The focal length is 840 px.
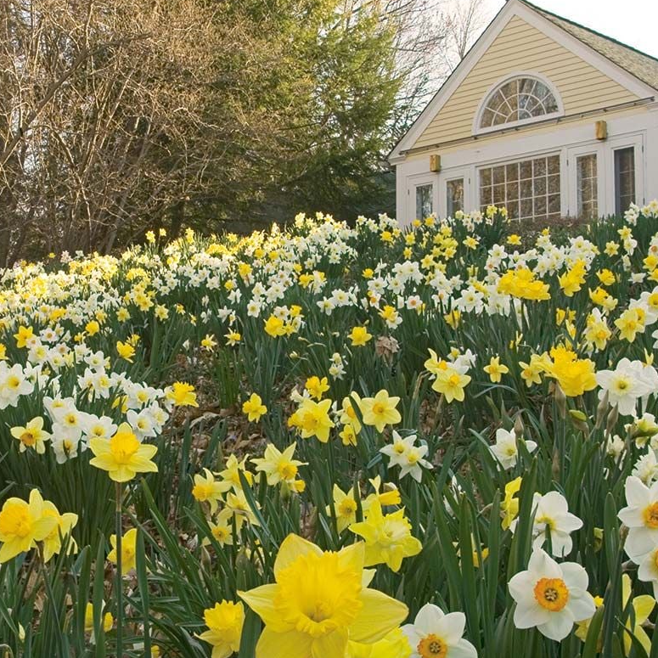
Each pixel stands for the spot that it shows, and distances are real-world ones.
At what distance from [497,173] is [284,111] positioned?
15.5 feet

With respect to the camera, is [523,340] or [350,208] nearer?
[523,340]

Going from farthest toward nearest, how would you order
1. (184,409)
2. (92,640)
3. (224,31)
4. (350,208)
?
(350,208) → (224,31) → (184,409) → (92,640)

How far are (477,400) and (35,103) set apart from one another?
1084 centimetres

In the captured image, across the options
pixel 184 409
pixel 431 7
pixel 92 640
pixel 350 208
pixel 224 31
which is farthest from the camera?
pixel 431 7

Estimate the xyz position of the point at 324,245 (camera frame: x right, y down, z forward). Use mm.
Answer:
(-35, -685, 6974)

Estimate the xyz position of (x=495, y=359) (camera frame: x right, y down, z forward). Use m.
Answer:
(0.49, 0.09, 2.49)

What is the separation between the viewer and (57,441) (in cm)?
210

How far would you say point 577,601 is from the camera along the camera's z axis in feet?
3.05

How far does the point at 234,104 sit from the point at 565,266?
12.9m

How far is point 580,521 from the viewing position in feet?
3.71

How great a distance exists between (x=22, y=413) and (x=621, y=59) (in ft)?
52.1

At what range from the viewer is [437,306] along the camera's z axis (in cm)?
393

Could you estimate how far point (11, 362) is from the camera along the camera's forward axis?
13.8ft

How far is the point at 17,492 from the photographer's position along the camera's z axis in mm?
2553

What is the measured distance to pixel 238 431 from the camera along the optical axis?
12.2 ft

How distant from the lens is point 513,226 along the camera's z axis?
1137 cm

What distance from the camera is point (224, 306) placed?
492 centimetres

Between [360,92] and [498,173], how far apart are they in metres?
4.47

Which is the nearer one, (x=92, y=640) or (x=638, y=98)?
(x=92, y=640)

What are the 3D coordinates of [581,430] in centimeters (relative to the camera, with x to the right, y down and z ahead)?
(55, 22, 183)

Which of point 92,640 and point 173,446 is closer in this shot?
point 92,640

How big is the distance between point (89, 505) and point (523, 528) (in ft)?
5.21
